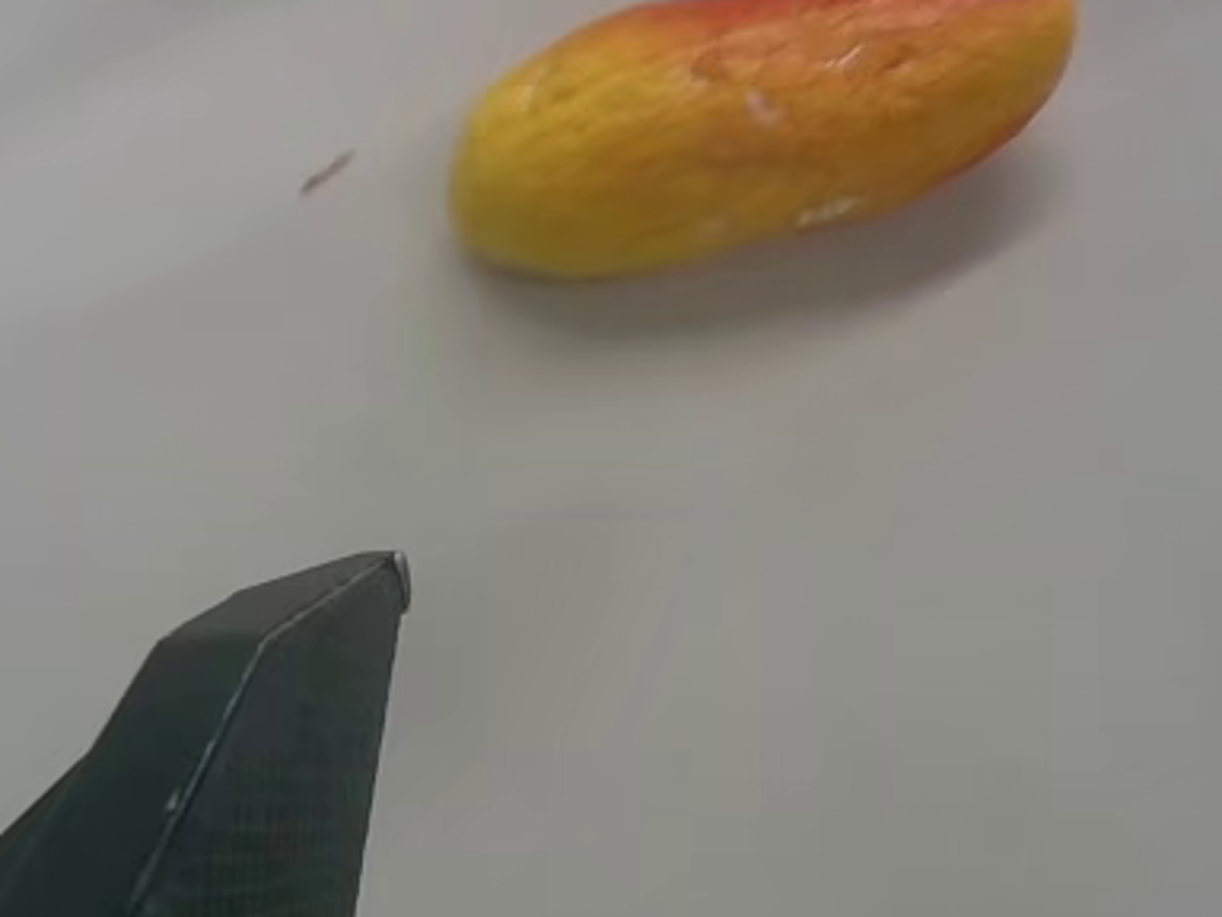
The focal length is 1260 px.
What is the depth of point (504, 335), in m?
0.23
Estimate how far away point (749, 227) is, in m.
0.21
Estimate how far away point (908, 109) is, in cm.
19.9
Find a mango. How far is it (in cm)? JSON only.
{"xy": [701, 125], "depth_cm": 20.0}
